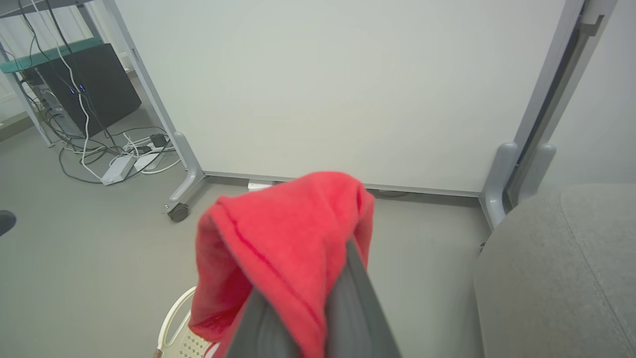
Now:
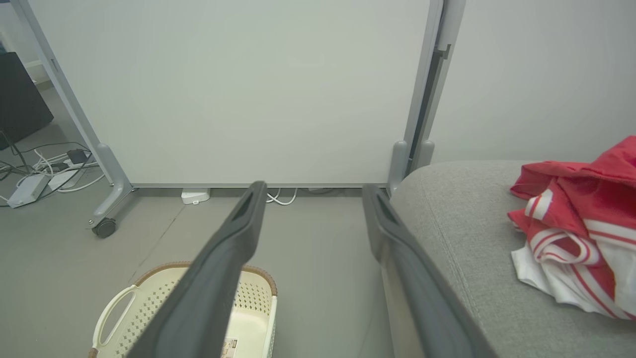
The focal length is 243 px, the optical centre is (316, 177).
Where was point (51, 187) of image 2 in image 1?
[137, 168]
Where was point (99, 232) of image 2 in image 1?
[173, 217]
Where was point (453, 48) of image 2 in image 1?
[607, 21]
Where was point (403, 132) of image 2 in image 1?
[515, 131]
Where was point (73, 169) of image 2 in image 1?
[155, 152]
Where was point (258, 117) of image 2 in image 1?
[332, 108]
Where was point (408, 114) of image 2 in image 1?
[525, 108]
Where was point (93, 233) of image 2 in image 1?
[168, 218]
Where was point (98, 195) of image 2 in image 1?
[174, 179]
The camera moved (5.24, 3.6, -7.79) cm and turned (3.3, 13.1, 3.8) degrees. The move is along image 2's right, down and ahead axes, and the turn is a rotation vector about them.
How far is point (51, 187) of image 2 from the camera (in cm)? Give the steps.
Match in image 1: (137, 168)
Lens distortion: too large to triangulate
Estimated depth ≈ 96.4 cm
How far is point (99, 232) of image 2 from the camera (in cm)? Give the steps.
Match in image 1: (173, 217)
Lens distortion: too large to triangulate
Estimated depth ≈ 73.5 cm
